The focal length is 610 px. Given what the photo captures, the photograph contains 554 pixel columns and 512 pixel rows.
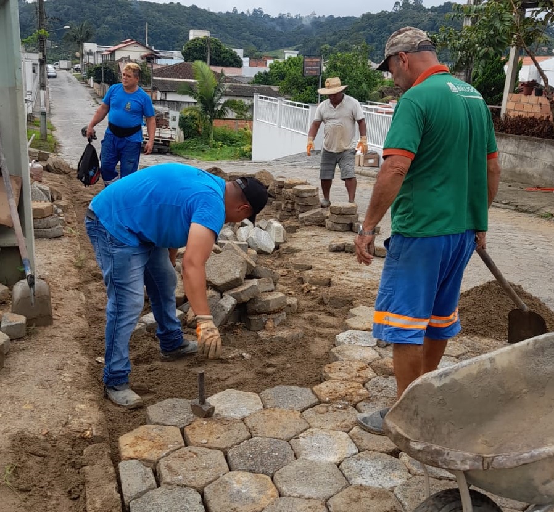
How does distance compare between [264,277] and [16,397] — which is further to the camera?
[264,277]

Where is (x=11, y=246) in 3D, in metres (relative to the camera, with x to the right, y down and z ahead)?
(-2.15, -0.08, 4.93)

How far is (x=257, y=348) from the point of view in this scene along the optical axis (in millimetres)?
4402

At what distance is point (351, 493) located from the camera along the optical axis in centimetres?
271

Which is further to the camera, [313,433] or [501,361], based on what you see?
[313,433]

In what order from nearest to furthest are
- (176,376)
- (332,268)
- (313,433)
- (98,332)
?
1. (313,433)
2. (176,376)
3. (98,332)
4. (332,268)

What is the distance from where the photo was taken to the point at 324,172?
8.64 m

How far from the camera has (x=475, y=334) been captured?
4582 mm

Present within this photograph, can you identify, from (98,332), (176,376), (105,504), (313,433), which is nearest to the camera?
(105,504)

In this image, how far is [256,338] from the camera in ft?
15.1

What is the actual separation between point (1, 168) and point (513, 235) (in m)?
6.37

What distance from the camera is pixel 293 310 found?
511cm

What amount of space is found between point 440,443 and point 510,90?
12.0 meters

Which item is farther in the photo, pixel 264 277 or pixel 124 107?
pixel 124 107

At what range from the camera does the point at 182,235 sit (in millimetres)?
3275

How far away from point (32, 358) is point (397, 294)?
2.40 m

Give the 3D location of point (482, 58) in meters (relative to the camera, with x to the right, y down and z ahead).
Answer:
(3.90, -3.76, 11.59)

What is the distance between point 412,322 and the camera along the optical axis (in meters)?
2.90

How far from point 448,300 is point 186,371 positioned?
1846 millimetres

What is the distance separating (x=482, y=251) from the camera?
3.48m

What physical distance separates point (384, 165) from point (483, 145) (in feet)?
1.87

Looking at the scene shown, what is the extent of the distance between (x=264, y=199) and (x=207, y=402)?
118 cm

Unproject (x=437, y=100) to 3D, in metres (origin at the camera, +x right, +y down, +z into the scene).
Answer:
(0.73, -0.71, 2.78)
